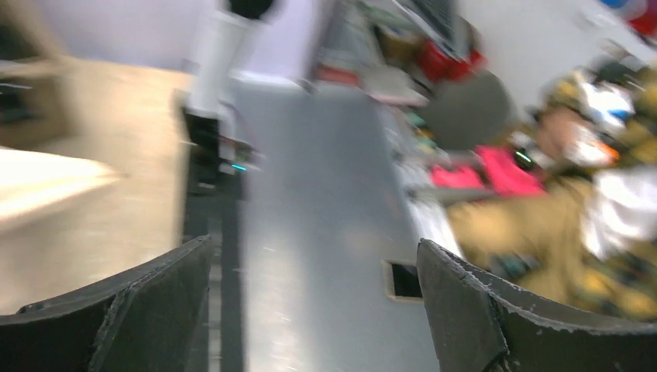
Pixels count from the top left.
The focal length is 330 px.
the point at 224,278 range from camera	57.4 centimetres.
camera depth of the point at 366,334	59.3 centimetres.
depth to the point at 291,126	83.1 centimetres.
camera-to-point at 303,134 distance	82.8 centimetres.
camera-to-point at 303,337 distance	55.9 centimetres.
